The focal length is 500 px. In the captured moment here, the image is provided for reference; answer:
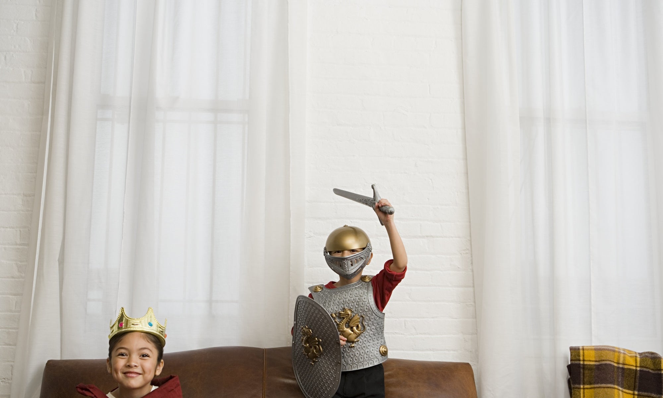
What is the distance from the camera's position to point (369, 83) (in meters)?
2.34

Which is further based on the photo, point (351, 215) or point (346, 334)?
point (351, 215)

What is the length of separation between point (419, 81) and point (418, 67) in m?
0.06

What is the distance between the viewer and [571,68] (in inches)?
92.4

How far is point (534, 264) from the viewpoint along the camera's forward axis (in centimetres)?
225

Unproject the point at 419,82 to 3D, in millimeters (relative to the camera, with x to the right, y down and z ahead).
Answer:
(422, -558, 2369)

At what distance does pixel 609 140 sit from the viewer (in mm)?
2326

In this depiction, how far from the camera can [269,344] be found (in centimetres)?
212

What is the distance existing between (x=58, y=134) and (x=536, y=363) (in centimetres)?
230

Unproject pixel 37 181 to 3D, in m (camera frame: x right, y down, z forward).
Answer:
(-1.25, -0.07, 2.12)

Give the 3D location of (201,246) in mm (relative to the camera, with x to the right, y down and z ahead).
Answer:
(-566, 206, 2164)

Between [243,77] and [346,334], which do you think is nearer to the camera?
[346,334]

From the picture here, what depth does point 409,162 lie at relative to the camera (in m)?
2.33

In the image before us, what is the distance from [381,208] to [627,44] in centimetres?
158

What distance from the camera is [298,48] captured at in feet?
7.43

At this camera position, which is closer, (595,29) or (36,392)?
(36,392)

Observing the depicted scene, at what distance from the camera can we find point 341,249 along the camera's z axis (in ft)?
5.82

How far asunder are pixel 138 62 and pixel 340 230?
120 centimetres

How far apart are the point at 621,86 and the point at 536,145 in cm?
52

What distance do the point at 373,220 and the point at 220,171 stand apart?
719 millimetres

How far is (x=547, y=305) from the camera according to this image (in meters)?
2.23
